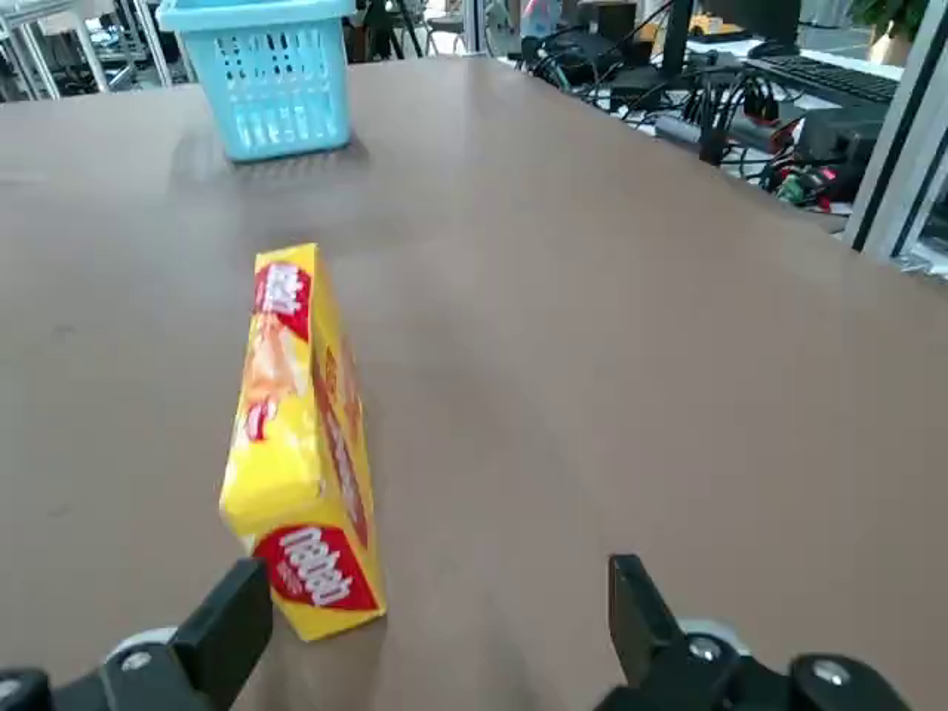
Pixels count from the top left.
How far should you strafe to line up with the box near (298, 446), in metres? left 0.055m
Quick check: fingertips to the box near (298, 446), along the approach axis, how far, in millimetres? about 52mm
